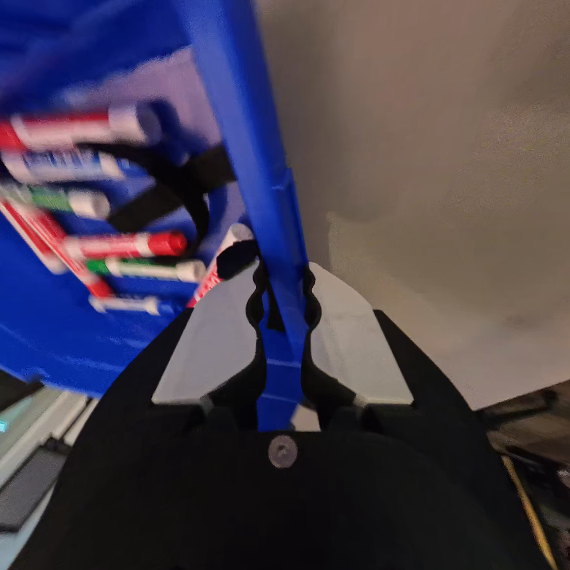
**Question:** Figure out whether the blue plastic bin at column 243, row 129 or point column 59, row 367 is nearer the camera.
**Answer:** The blue plastic bin at column 243, row 129

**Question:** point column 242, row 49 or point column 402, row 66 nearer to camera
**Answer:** Point column 242, row 49

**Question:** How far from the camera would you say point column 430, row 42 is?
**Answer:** About 9.4 cm

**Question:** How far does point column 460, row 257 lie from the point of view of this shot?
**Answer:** About 15.0 cm

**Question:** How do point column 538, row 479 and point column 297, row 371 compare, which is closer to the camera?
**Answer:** Point column 297, row 371

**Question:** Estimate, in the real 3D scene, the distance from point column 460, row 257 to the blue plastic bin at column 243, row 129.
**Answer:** About 14.6 cm

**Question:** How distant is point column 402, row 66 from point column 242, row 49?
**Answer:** About 7.1 cm

